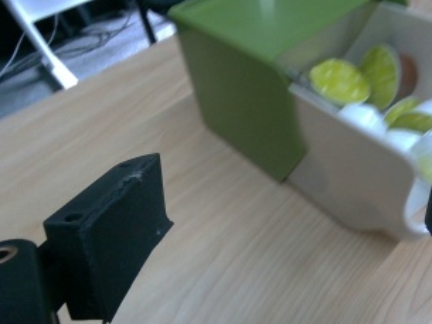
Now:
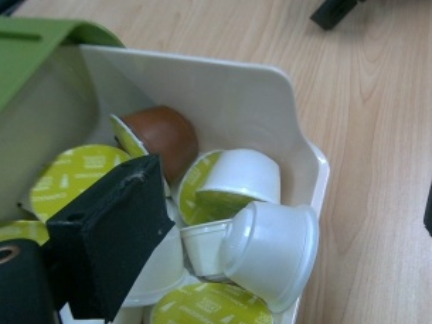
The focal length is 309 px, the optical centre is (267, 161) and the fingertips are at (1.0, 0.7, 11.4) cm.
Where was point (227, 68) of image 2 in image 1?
out of view
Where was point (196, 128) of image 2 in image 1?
[419, 76]
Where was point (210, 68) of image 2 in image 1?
out of view
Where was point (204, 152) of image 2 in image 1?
[415, 94]
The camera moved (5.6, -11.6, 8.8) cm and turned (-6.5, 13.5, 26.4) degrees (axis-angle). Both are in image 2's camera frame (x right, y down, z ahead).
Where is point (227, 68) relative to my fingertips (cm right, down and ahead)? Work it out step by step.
Same point in image 1: out of view, so can't triangulate
Depth by eye ≈ 14.3 cm
Right of the camera = (x − centre x) × depth ÷ focal length = (227 − 267) × 14.3 ÷ 309 = -1.9 cm
Down from the camera = (y − centre y) × depth ÷ focal length = (68 − 161) × 14.3 ÷ 309 = -4.3 cm
From the fingertips = (right, down, depth) − fingertips = (-1.9, -4.3, 14.3) − (1.0, 0.7, 11.4) = (-2.9, -5.0, 2.9) cm
Between the fingers? no
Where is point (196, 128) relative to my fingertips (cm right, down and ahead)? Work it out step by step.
Same point in image 1: (419, 76)
Lens distortion: small
Without the rotation = (419, 76) rotated by (6.5, -13.5, -26.4) degrees = (285, 3)
Disparity in y = 3 − 128 = -125 px
Pixels from centre = 3 − 161 = -158 px
Depth = (focal length × move down − pixels from centre × move ahead) ÷ disparity = (309 × (-11.6) − (-158) × 8.8) ÷ (-125) = (-3584.4 − (-1390.4)) ÷ (-125) = -2194 ÷ (-125) = 17.6 cm
Right of the camera = (x − centre x) × depth ÷ focal length = (196 − 267) × 17.6 ÷ 309 = -4.0 cm
Down from the camera = (y − centre y) × depth ÷ focal length = (128 − 161) × 17.6 ÷ 309 = -1.9 cm
From the fingertips = (right, down, depth) − fingertips = (-4.0, -1.9, 17.6) − (1.0, 0.7, 11.4) = (-5.0, -2.6, 6.2) cm
Between the fingers? no
